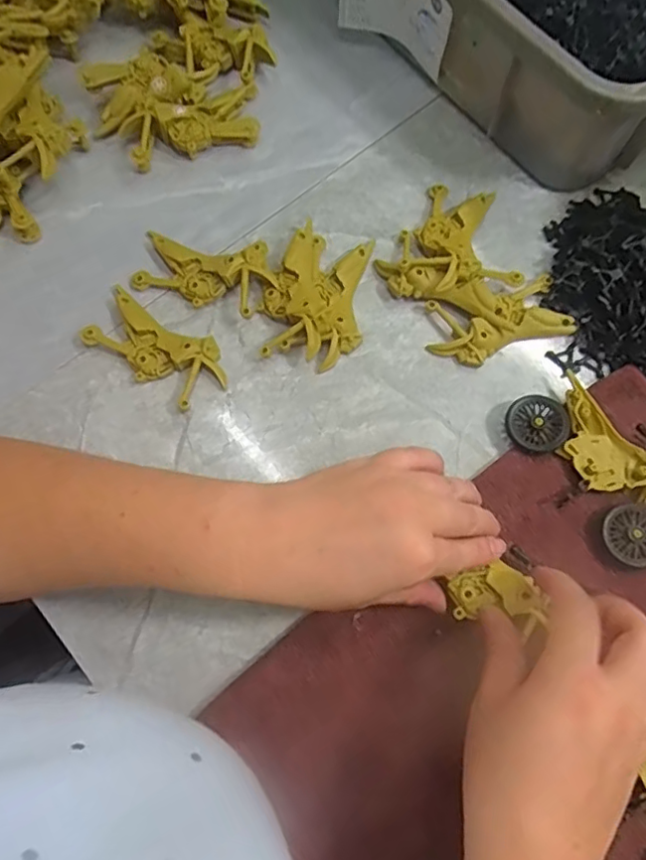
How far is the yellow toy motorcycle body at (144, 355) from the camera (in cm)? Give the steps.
Endpoints: (115, 305), (226, 379)
Actual size ~ 8.8 cm
Apparent size = sqrt((226 - 115)**2 + (379 - 305)**2) = 133 px
Focal length ~ 580 px
Depth = focal length * actual size / apparent size = 580 * 8.8 / 133 = 38.4 cm
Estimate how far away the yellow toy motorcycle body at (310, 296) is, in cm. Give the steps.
Endpoints: (308, 221), (292, 348)
Actual size ~ 8.7 cm
Apparent size = sqrt((308 - 292)**2 + (348 - 221)**2) = 128 px
Depth = focal length * actual size / apparent size = 580 * 8.7 / 128 = 39.4 cm
